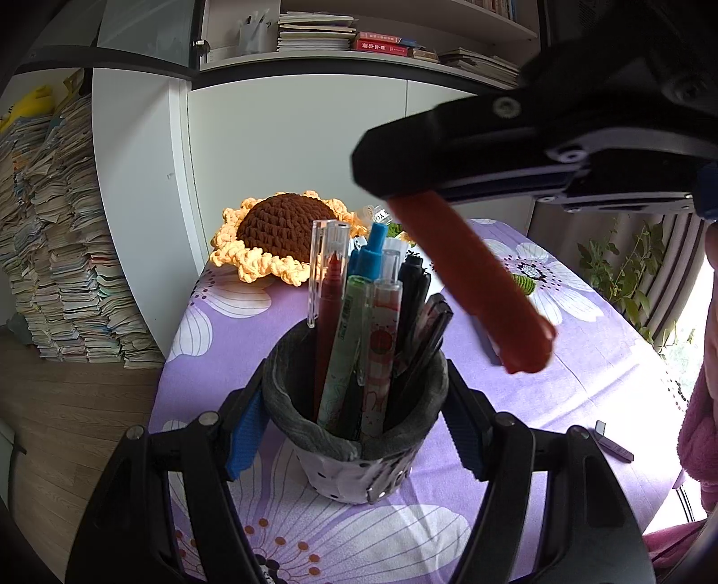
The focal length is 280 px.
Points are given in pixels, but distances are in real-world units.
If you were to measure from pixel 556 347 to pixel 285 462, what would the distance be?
0.284 meters

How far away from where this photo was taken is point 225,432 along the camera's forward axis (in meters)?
0.069

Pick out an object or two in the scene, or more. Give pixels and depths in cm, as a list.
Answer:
- cup (349, 449): 7.5 cm
- orange pen (470, 279): 5.6 cm

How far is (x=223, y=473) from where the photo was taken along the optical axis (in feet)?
0.191

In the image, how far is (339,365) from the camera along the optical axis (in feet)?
0.330

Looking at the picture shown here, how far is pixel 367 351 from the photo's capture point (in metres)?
0.097

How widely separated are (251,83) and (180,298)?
1.868 ft

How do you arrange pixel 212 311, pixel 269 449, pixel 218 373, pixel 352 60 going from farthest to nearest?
pixel 352 60 → pixel 212 311 → pixel 218 373 → pixel 269 449

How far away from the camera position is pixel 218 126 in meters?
0.484

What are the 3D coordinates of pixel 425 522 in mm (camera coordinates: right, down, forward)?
(39, 137, 120)

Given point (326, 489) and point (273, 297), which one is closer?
point (326, 489)

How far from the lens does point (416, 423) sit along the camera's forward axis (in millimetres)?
82

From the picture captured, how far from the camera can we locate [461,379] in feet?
0.322

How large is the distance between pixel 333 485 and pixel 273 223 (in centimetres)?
27.5

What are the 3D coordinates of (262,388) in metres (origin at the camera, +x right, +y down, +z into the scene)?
(-0.036, 0.035, 0.093)

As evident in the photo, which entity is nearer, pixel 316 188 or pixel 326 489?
pixel 326 489

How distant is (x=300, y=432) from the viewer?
0.078 meters

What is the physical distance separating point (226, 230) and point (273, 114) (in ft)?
1.224
